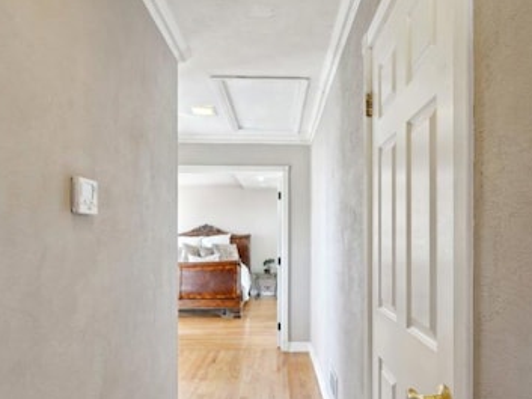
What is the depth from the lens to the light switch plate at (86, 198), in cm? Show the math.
Edges: (84, 177), (84, 215)
True span across the view ≈ 11.6 cm
Span in pixels = 215 - 177 = 38 px
Focal length ≈ 460 px
Distance = focal length × true span / span in pixels = 460 × 11.6 / 38 = 140.4 cm
